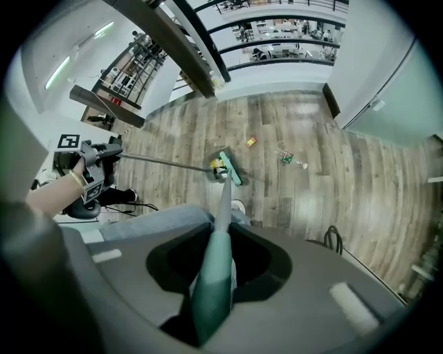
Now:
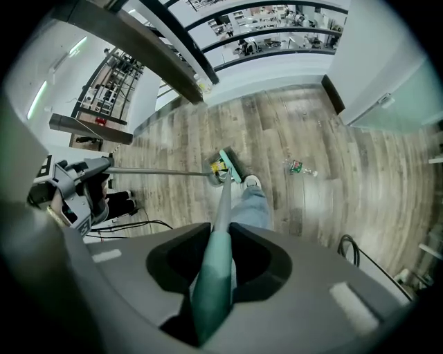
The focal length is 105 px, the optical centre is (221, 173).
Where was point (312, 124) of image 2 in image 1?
[308, 124]
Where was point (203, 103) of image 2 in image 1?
[214, 97]
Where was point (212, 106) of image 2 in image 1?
[221, 100]
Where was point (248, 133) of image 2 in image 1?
[249, 126]
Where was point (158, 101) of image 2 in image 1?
[173, 93]
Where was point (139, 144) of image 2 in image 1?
[149, 128]
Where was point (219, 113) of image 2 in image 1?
[226, 107]
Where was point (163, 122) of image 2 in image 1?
[176, 110]
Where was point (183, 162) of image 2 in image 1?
[188, 146]
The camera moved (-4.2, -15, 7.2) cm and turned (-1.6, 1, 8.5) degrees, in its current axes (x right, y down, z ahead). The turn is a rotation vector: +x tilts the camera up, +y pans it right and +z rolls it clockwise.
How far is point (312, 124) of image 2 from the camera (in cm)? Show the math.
Match in image 1: (308, 124)
Lens distortion: too large to triangulate
Depth by eye ≈ 56.3 cm
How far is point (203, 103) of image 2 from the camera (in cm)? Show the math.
Match in image 1: (214, 97)
Lens distortion: too large to triangulate
Depth by eye ≈ 90.6 cm
